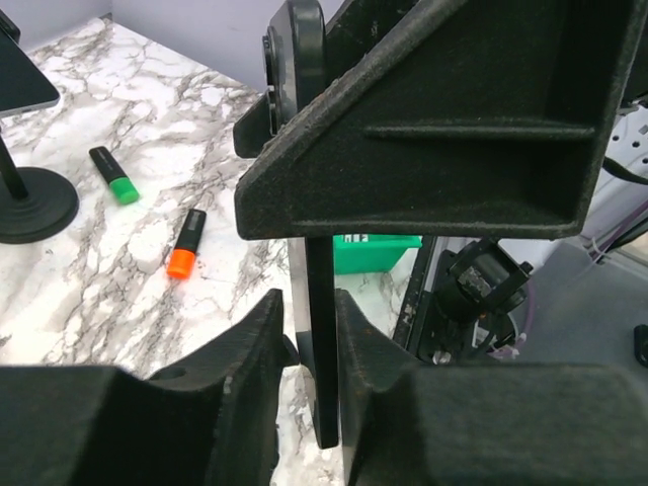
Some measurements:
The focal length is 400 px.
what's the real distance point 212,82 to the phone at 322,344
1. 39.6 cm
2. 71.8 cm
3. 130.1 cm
2. 71.8 cm
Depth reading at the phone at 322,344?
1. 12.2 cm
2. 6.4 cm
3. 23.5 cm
1. 12.2 cm
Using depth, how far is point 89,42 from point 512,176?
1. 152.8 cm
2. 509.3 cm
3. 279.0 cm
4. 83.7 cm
4. 83.7 cm
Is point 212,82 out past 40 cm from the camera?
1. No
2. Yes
2. Yes
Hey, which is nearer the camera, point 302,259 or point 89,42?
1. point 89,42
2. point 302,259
2. point 302,259
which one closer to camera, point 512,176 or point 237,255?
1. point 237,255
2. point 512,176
2. point 512,176
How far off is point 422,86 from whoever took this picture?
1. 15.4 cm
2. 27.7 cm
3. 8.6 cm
3. 8.6 cm
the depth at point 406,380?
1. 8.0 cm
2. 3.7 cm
2. 3.7 cm
